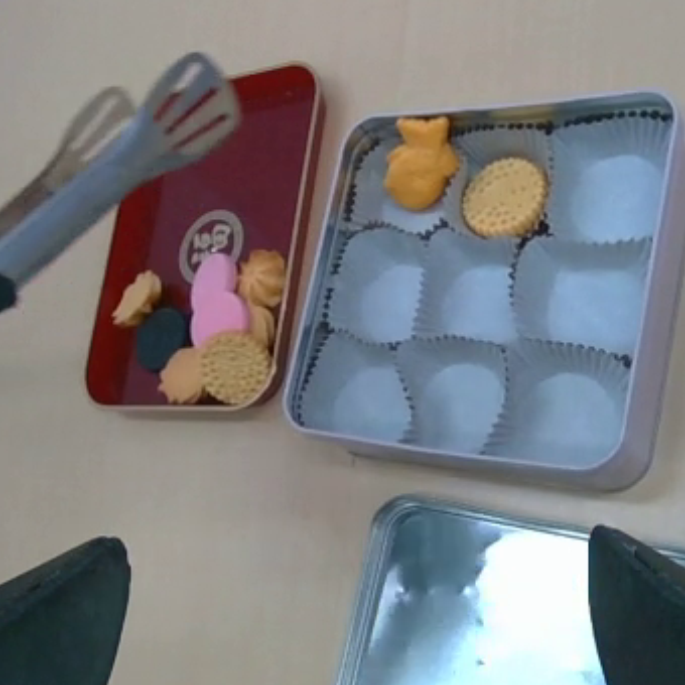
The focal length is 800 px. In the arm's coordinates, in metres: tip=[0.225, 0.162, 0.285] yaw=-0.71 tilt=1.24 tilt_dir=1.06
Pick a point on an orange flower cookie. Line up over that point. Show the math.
Orange flower cookie: pixel (422, 164)
Where the gripper would land: (653, 643)
Gap right in the image ≈ -0.083 m
Gap up in the image ≈ 0.257 m
Image right, in the arm's axes = (cos(yaw), sin(yaw)) = (cos(-0.71), sin(-0.71)) = (0.758, -0.652)
Image up, in the arm's axes = (-sin(yaw), cos(yaw)) = (0.652, 0.758)
Move = gap right × image right + gap up × image up = -0.083 × (0.758, -0.652) + 0.257 × (0.652, 0.758) = (0.105, 0.249) m
New position = tip + move = (0.225, 0.162) + (0.105, 0.249) = (0.330, 0.411) m
Distance to move = √(0.105² + 0.249²) = 0.270 m
Already lined up (within 0.02 m)? 0.270 ≥ 0.02, so no
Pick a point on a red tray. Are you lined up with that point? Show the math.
Red tray: pixel (242, 202)
Where the gripper would land: (653, 643)
Gap right in the image ≈ -0.235 m
Gap up in the image ≈ 0.303 m
Image right, in the arm's axes = (cos(yaw), sin(yaw)) = (cos(-0.71), sin(-0.71)) = (0.758, -0.652)
Image up, in the arm's axes = (-sin(yaw), cos(yaw)) = (0.652, 0.758)
Move = gap right × image right + gap up × image up = -0.235 × (0.758, -0.652) + 0.303 × (0.652, 0.758) = (0.019, 0.383) m
New position = tip + move = (0.225, 0.162) + (0.019, 0.383) = (0.244, 0.545) m
Distance to move = √(0.019² + 0.383²) = 0.383 m
Lined up (within 0.02 m)? 0.383 ≥ 0.02, so no
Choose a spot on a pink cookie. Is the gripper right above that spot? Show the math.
Pink cookie: pixel (224, 313)
Where the gripper would land: (653, 643)
Gap right in the image ≈ -0.226 m
Gap up in the image ≈ 0.206 m
Image right, in the arm's axes = (cos(yaw), sin(yaw)) = (cos(-0.71), sin(-0.71)) = (0.758, -0.652)
Image up, in the arm's axes = (-sin(yaw), cos(yaw)) = (0.652, 0.758)
Move = gap right × image right + gap up × image up = -0.226 × (0.758, -0.652) + 0.206 × (0.652, 0.758) = (-0.037, 0.303) m
New position = tip + move = (0.225, 0.162) + (-0.037, 0.303) = (0.188, 0.465) m
Distance to move = √((-0.037)² + 0.303²) = 0.305 m
Lined up (within 0.02 m)? 0.305 ≥ 0.02, so no
